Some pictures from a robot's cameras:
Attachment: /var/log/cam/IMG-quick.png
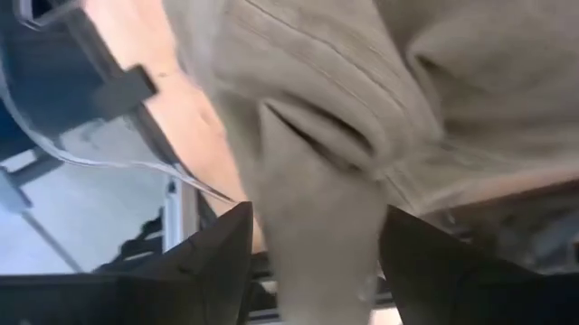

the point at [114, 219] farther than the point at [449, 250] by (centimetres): 112.4
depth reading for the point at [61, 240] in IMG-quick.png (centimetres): 134.7
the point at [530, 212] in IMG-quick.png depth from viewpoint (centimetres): 19.8
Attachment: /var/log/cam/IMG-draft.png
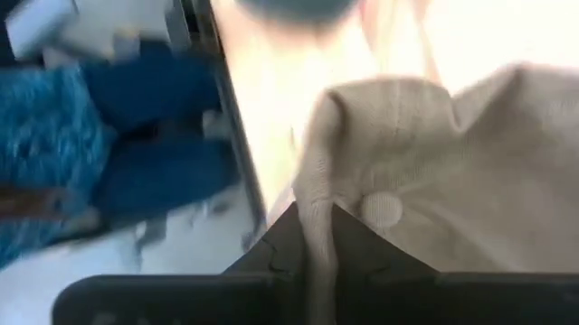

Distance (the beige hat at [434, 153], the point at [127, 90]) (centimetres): 64.1
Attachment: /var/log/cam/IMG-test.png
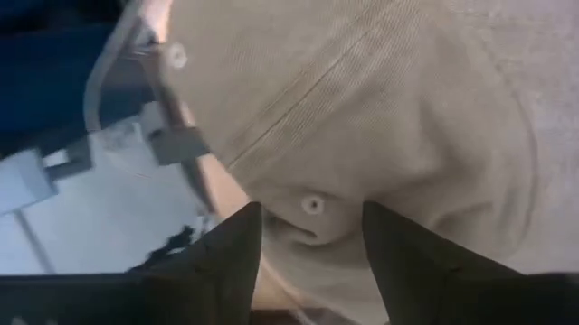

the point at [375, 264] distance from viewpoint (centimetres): 9.2
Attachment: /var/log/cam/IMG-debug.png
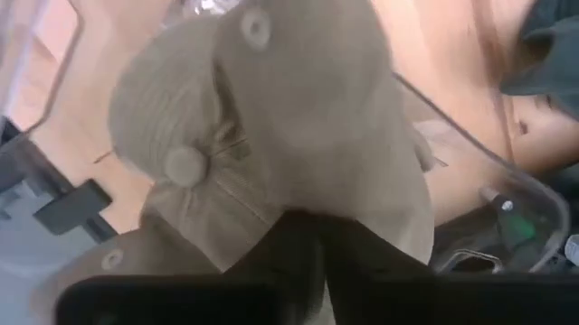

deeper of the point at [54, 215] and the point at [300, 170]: point at [54, 215]
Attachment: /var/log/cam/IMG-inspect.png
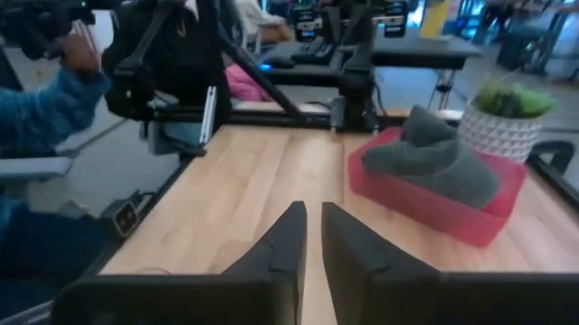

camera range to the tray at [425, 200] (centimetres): 45.2
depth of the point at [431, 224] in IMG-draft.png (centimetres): 18.8
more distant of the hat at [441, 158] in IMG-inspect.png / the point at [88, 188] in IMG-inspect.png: point at [88, 188] in IMG-inspect.png
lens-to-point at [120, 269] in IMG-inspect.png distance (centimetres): 40.6
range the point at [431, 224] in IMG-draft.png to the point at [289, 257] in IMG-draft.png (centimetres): 15.5
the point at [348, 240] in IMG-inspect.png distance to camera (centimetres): 7.4
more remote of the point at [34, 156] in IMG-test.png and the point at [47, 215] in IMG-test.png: point at [47, 215] in IMG-test.png
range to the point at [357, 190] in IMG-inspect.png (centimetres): 54.2
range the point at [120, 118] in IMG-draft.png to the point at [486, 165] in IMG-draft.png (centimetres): 67.6
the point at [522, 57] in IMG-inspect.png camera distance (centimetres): 398.8
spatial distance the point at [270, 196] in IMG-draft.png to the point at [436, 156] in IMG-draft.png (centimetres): 18.3
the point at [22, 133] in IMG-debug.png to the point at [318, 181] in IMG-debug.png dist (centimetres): 23.3
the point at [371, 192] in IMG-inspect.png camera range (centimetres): 52.1
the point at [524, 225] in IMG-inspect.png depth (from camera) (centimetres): 46.7
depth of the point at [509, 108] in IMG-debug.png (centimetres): 23.4
